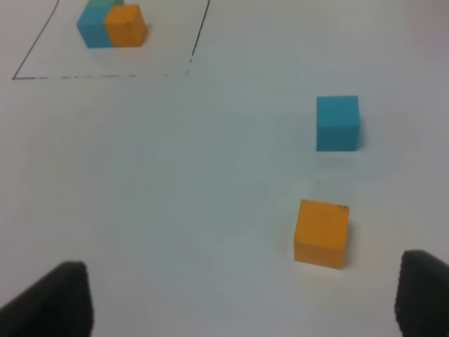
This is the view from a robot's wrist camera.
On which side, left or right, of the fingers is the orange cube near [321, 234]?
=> right
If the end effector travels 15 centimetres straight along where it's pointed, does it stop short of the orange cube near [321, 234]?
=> Yes
